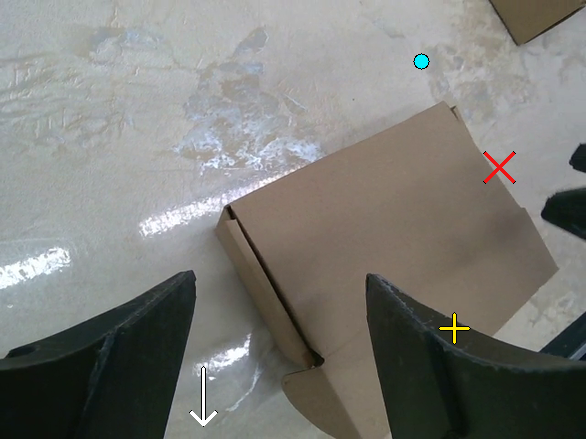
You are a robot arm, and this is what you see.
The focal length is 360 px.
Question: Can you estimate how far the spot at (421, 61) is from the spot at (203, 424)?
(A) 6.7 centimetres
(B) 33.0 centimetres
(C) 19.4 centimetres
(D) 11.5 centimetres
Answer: (B) 33.0 centimetres

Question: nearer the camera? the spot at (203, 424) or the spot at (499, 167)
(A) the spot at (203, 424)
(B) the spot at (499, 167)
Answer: (A) the spot at (203, 424)

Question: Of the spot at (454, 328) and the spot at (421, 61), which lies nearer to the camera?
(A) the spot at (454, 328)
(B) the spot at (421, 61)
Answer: (A) the spot at (454, 328)

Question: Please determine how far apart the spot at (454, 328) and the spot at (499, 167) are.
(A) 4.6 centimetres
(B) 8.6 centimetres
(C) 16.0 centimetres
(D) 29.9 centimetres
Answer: (D) 29.9 centimetres

